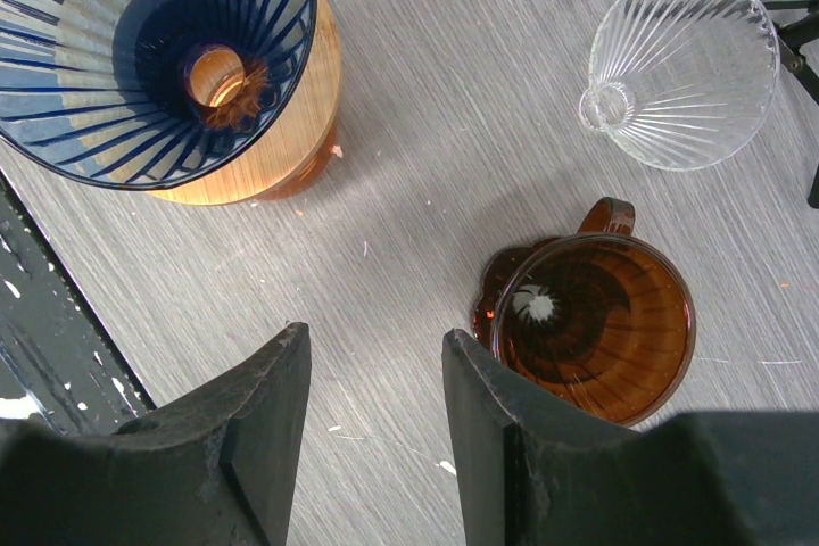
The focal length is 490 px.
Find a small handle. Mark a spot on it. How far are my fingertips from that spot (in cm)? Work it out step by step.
Where the fingertips would meet: at (375, 339), depth ~ 14.9 cm
Small handle: at (610, 216), depth ~ 25.5 cm
Forward = object depth - fingertip depth = 25.5 - 14.9 = 10.6 cm
Right of the fingertips ~ 12.0 cm
Down from the fingertips ~ -5.0 cm
Distance = sqrt(forward**2 + right**2 + down**2) = sqrt(10.6**2 + 12.0**2 + (-5.0)**2) = 16.8 cm
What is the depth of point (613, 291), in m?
0.283
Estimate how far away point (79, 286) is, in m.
0.321
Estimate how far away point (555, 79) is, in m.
0.314
